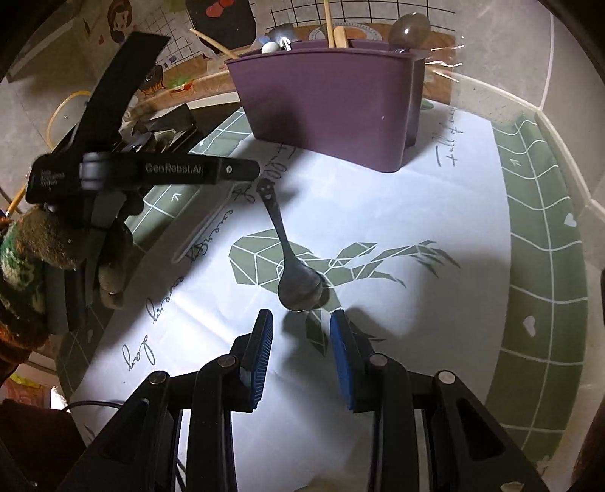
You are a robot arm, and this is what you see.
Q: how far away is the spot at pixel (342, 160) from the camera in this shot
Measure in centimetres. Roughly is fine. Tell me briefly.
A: Somewhere near 20 cm.
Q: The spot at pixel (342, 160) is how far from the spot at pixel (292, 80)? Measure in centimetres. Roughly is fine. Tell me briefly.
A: About 9 cm apart.
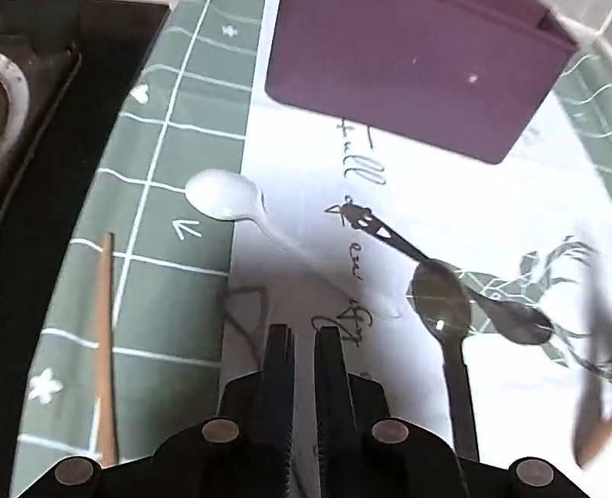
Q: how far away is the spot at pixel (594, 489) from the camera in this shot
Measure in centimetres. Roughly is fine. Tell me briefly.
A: Somewhere near 19 cm.
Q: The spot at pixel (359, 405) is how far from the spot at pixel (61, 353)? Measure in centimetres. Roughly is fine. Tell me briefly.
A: About 14 cm apart.
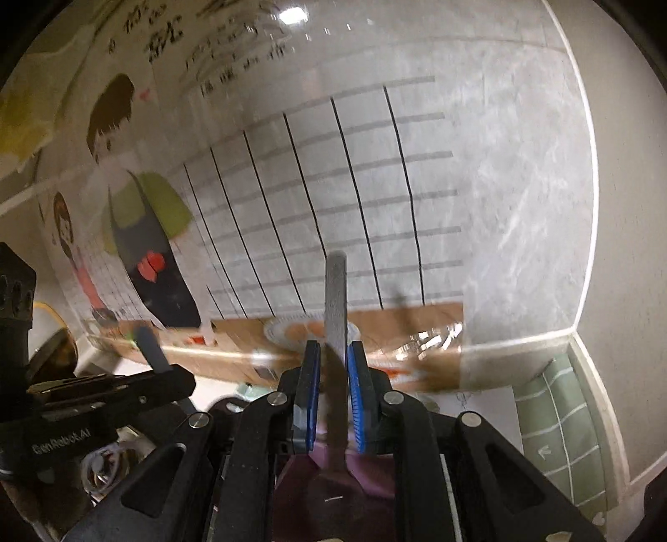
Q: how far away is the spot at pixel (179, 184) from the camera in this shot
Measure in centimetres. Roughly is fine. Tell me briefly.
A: Somewhere near 23 cm.
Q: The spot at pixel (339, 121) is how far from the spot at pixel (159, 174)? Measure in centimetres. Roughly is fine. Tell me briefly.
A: About 21 cm apart.
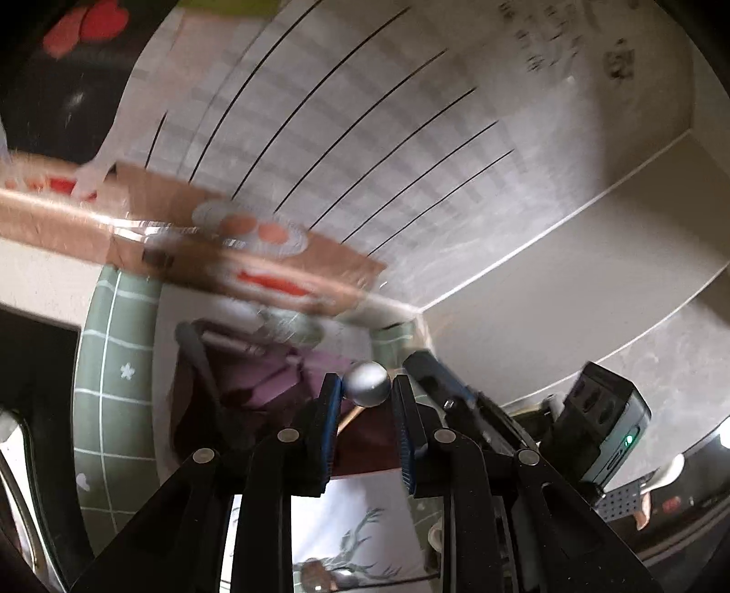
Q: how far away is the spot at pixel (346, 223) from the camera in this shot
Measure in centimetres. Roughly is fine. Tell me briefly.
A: Somewhere near 26 cm.
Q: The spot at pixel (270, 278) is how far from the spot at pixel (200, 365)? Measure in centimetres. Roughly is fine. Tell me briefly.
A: About 16 cm apart.
